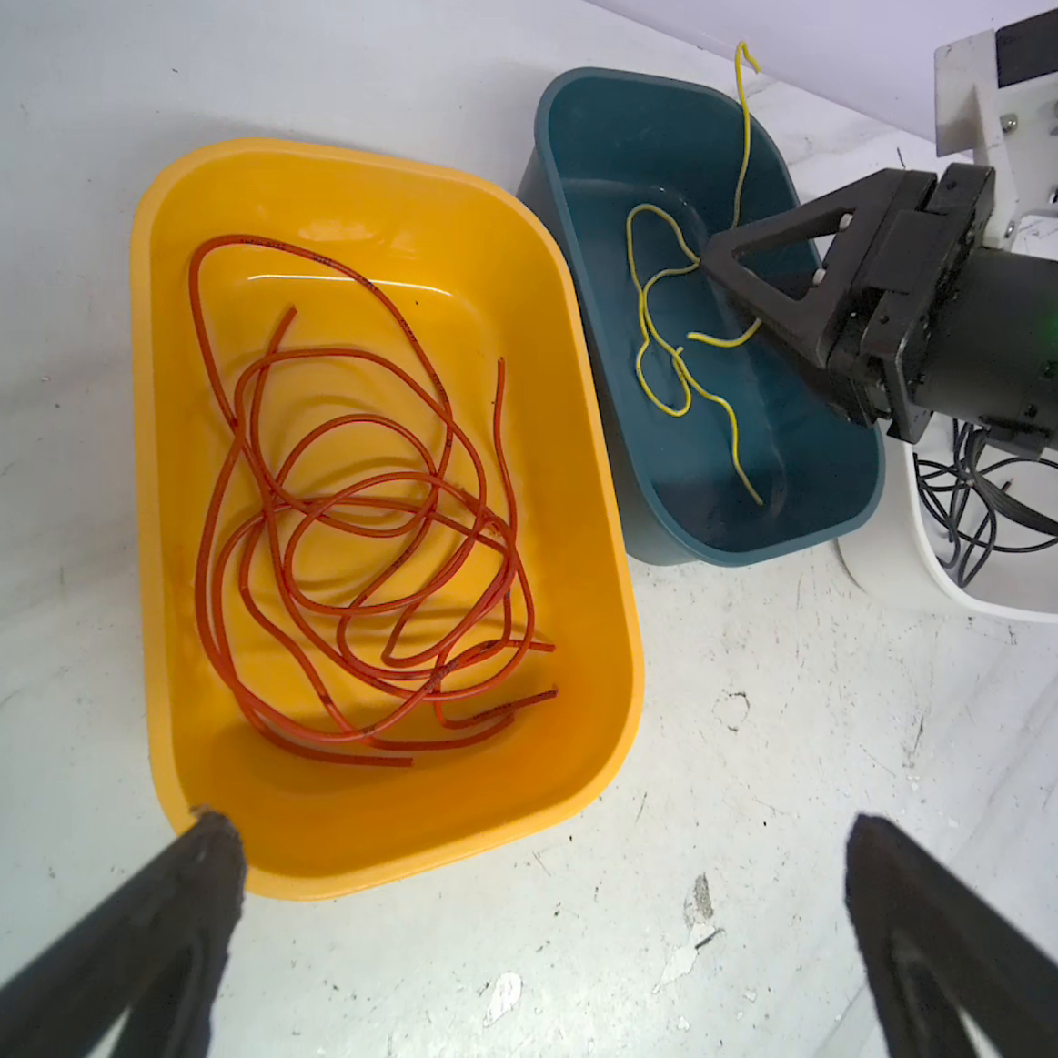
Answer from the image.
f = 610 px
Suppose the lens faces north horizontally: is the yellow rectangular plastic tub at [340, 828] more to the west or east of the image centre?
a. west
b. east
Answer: a
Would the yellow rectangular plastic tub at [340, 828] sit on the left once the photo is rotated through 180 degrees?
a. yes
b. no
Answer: b
